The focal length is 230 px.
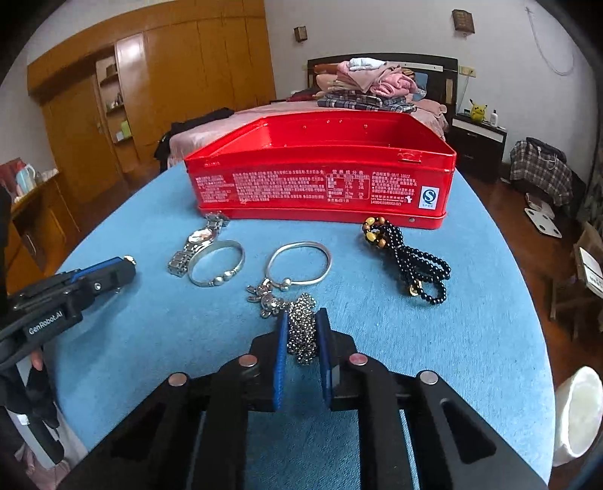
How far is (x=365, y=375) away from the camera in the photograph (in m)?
0.065

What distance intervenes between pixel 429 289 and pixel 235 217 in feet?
0.585

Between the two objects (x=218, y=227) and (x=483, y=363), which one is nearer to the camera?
(x=483, y=363)

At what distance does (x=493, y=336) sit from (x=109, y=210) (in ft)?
9.295

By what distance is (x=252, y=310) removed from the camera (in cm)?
13.6

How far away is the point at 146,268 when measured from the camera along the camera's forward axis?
0.585ft

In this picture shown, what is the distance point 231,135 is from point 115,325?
25.1 centimetres

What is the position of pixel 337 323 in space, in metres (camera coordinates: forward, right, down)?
(0.124, 0.020, 0.037)

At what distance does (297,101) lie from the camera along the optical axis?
202.6cm

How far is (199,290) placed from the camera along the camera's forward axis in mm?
153

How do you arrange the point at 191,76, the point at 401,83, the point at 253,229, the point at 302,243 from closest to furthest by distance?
the point at 302,243, the point at 253,229, the point at 401,83, the point at 191,76

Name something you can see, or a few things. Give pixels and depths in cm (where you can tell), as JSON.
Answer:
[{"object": "bunched silver chain", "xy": [302, 328]}, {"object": "blue tablecloth", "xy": [151, 339], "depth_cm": 12.3}, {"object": "red tin", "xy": [320, 185], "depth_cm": 17.4}, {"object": "thin silver bangle", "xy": [300, 264]}]

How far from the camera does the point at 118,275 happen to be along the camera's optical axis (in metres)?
0.132

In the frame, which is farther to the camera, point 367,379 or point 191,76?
point 191,76

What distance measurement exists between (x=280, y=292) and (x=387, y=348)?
0.073 m

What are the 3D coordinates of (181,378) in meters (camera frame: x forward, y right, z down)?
(0.060, -0.039, 0.039)

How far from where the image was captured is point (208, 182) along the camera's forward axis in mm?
195

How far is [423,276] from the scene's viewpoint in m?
0.123
